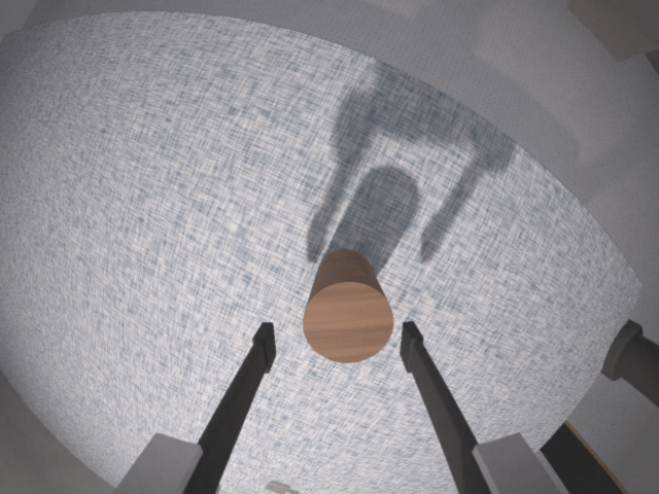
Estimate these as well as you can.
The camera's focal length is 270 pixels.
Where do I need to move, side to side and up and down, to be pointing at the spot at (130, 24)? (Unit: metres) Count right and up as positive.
-0.22, 0.28

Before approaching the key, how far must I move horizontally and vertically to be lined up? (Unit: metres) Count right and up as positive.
-0.07, -0.27

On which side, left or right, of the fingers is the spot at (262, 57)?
left

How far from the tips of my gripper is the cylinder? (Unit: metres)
0.03

